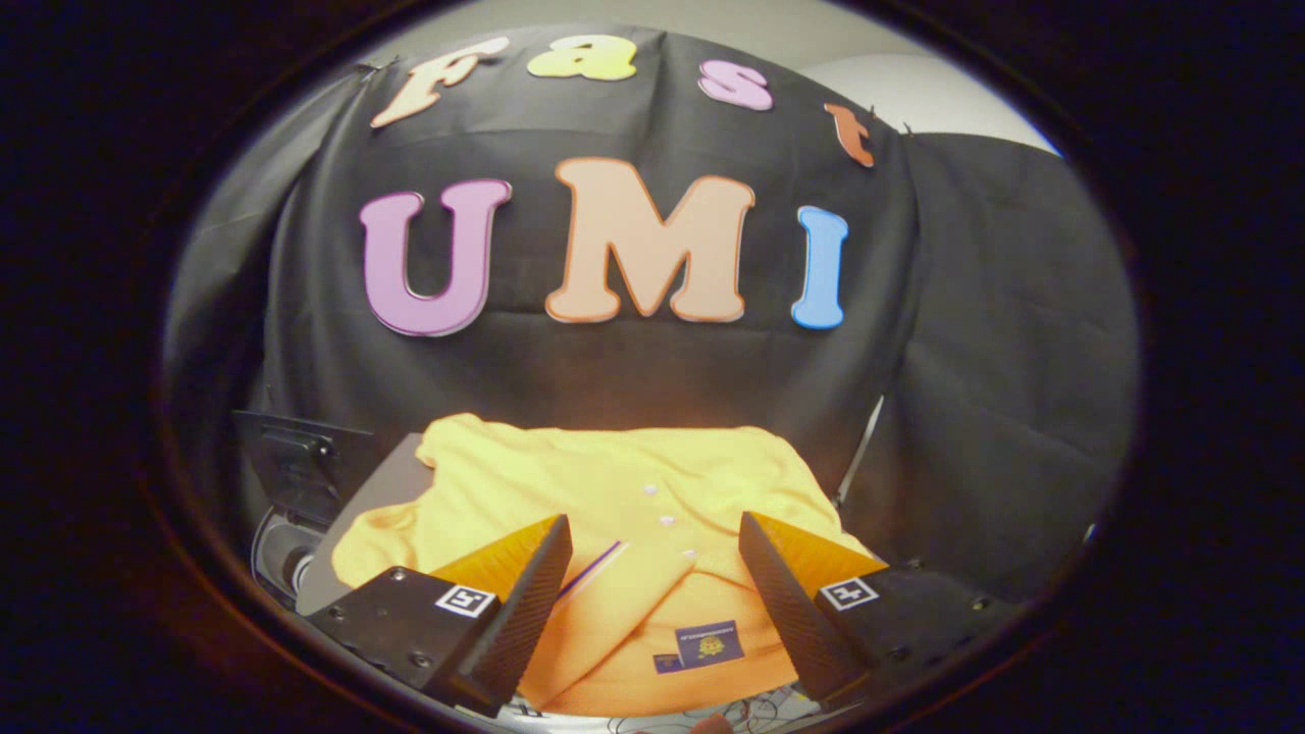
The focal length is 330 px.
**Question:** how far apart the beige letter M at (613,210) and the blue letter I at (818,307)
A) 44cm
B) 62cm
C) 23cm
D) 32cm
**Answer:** A

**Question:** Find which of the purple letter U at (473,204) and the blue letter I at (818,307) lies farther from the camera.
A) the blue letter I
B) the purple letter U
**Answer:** A

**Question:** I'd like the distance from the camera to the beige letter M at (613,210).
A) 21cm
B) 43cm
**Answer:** B

